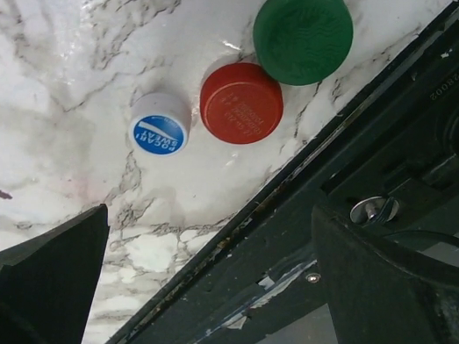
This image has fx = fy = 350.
the black base rail less than 10 inches from the end effector fingertips
Format: JSON
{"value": true}
can u tell if the green cap @ (304, 32) is left or right of gripper
Format: JSON
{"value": "right"}
How far must the jaws travel forward to reach the level of the red cap @ (242, 103)? I need it in inches. A rough figure will do. Format: JSON
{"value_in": 2}
For alignment with the red cap @ (242, 103), is a rightward move of the end effector required? Format: JSON
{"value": true}
How much more must the gripper move forward for its fingers to be level with the green cap @ (304, 32)? I need it in inches. A rough figure will do. Format: JSON
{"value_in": 2}
